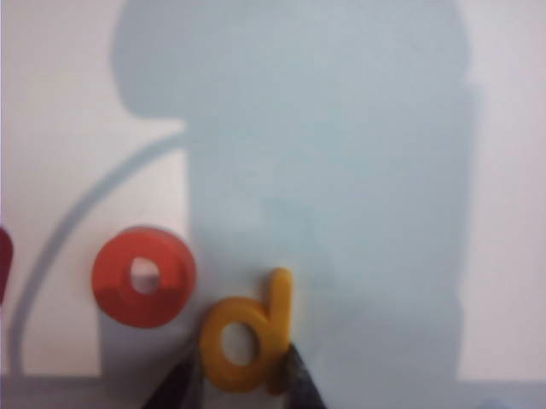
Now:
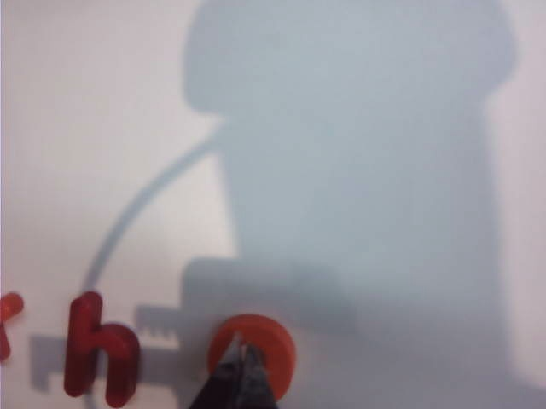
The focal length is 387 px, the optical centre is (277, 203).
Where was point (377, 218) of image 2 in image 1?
[300, 136]
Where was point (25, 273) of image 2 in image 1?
out of view
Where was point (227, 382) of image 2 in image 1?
on the gripper
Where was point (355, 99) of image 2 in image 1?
out of view
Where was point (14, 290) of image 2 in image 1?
out of view
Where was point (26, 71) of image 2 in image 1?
out of view
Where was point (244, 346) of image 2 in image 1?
on the gripper
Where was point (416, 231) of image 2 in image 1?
[339, 156]
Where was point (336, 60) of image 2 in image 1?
out of view
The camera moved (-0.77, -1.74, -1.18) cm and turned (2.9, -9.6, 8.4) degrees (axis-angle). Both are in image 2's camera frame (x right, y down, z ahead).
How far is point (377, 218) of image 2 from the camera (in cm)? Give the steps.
Same point in image 1: (300, 136)
Lens distortion: small
Corrected for the turn = (300, 136) rotated by (-2.9, 9.6, -8.4) degrees = (357, 147)
Shift in y = 147 - 218 = -71 px
Pixels from centre = 147 - 203 = -56 px
Depth = (focal length * move down - pixels from centre * move ahead) / shift = (387 * (-1.74) - (-56) * (-1.18)) / (-71) = (-673.38 - 66.08) / (-71) = -739.46 / (-71) = 10.4 cm
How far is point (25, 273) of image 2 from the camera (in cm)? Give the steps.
Same point in image 1: out of view, so can't triangulate
Depth ≈ 12.1 cm
